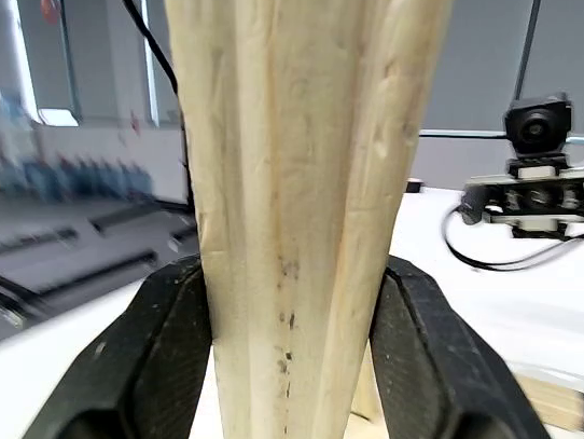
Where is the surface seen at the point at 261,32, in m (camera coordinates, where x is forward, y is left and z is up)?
(0.055, 0.005, 0.030)

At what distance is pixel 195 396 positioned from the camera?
75mm

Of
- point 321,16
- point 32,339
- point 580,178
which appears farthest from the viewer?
point 32,339

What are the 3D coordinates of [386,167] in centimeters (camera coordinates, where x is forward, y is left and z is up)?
(6.0, -1.7, 1.0)

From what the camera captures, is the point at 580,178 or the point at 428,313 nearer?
the point at 428,313

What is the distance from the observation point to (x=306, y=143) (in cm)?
6.0

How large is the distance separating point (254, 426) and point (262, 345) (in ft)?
0.11

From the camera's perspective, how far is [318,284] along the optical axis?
0.07 metres

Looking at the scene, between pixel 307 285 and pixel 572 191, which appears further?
pixel 572 191

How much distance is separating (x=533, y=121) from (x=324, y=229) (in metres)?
0.26

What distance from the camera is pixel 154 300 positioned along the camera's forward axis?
6.7 cm

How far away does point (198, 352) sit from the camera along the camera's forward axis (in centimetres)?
7.6

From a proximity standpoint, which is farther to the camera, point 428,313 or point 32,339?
point 32,339

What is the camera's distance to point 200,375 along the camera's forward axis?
0.254 feet

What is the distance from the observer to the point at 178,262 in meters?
0.08

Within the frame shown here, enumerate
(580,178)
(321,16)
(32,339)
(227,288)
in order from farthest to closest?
(32,339) → (580,178) → (227,288) → (321,16)

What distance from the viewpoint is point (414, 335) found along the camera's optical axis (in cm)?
6.0

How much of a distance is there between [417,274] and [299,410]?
0.05m

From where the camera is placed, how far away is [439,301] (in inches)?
2.61

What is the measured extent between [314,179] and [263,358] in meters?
0.05

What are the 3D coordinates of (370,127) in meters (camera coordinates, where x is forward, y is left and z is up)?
(0.059, -0.014, 0.016)

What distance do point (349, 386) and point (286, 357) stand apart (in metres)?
0.02
